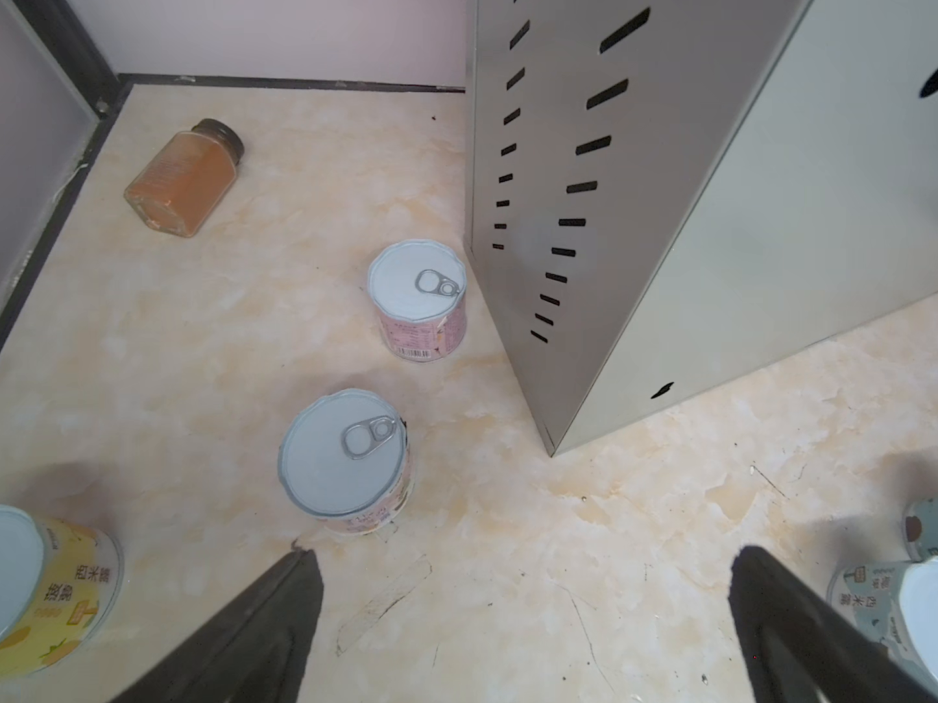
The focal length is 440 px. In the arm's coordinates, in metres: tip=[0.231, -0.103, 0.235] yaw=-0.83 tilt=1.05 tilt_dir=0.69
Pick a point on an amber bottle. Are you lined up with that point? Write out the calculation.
Amber bottle: pixel (178, 189)
Where the gripper would land, going straight down: (483, 617)
Offset right in the image ≈ -0.277 m
Offset up in the image ≈ 0.293 m
Image right, in the arm's axes = (cos(yaw), sin(yaw)) = (cos(-0.83), sin(-0.83)) = (0.675, -0.738)
Image up, in the arm's axes = (-sin(yaw), cos(yaw)) = (0.738, 0.675)
Move = offset right × image right + offset up × image up = -0.277 × (0.675, -0.738) + 0.293 × (0.738, 0.675) = (0.029, 0.402) m
Target = tip + move = (0.231, -0.103) + (0.029, 0.402) = (0.260, 0.299) m
Distance to move = √(0.029² + 0.402²) = 0.403 m
Lined up (within 0.02 m)? 0.403 ≥ 0.02, so no
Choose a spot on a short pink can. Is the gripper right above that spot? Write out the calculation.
Short pink can: pixel (416, 277)
Where the gripper would land, going straight down: (483, 617)
Offset right in the image ≈ -0.062 m
Offset up in the image ≈ 0.206 m
Image right, in the arm's axes = (cos(yaw), sin(yaw)) = (cos(-0.83), sin(-0.83)) = (0.675, -0.738)
Image up, in the arm's axes = (-sin(yaw), cos(yaw)) = (0.738, 0.675)
Move = offset right × image right + offset up × image up = -0.062 × (0.675, -0.738) + 0.206 × (0.738, 0.675) = (0.110, 0.185) m
Target = tip + move = (0.231, -0.103) + (0.110, 0.185) = (0.341, 0.082) m
Distance to move = √(0.110² + 0.185²) = 0.215 m
Lined up (within 0.02 m)? 0.215 ≥ 0.02, so no
